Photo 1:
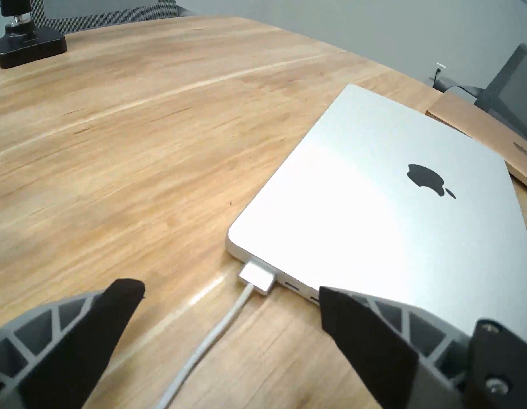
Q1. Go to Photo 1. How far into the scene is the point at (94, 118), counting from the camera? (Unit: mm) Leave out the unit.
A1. 235

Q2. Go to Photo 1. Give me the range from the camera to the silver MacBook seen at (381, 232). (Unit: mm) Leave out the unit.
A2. 182

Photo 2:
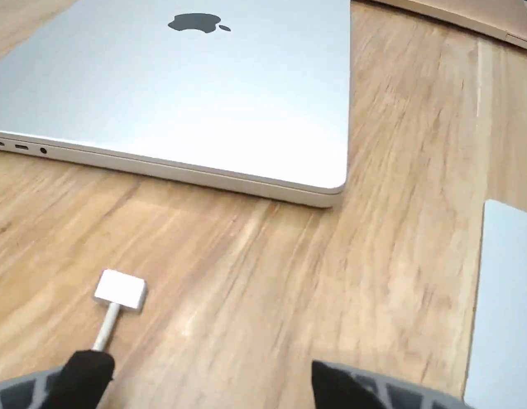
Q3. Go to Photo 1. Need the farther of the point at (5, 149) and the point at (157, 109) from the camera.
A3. point at (157, 109)

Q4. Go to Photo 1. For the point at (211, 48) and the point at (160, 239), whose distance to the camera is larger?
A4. point at (211, 48)

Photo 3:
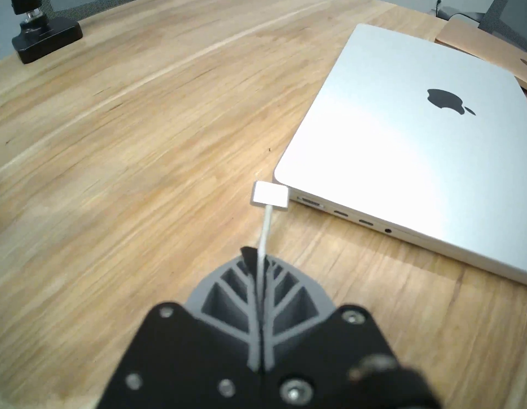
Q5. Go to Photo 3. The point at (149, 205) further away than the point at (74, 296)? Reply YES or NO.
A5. YES.

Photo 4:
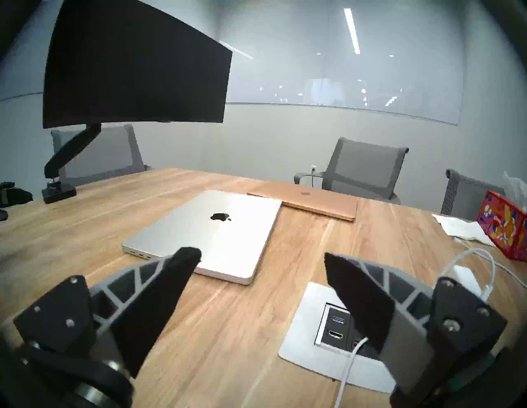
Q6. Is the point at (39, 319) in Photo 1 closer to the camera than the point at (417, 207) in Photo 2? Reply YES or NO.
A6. YES.

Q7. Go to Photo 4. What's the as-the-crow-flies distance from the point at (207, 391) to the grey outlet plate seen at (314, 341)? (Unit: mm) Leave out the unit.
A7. 113

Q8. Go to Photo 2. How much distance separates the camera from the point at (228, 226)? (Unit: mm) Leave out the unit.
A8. 180

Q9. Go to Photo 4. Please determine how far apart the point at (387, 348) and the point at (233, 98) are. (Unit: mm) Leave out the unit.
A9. 2918

